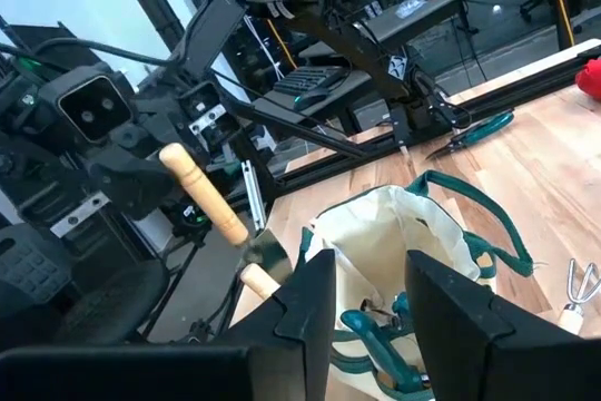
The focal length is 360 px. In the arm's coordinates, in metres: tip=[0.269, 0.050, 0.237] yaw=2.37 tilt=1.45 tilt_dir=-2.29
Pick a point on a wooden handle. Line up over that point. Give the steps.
Wooden handle: at (175, 157)
Where the gripper would land: below the image
Offset right in the image ≈ -0.122 m
Offset up in the image ≈ 0.145 m
Image right, in the arm's axes = (cos(yaw), sin(yaw)) = (cos(2.37), sin(2.37)) = (-0.717, 0.697)
Image up, in the arm's axes = (-sin(yaw), cos(yaw)) = (-0.697, -0.717)
Move = offset right * image right + offset up * image up = -0.122 * (-0.717, 0.697) + 0.145 * (-0.697, -0.717) = (-0.014, -0.189) m
Target = tip + move = (0.269, 0.050) + (-0.014, -0.189) = (0.255, -0.139) m
Distance to move = sqrt((-0.014)^2 + (-0.189)^2) = 0.190 m
Lined up before the move (within 0.02 m)? 0.190 >= 0.02, so no
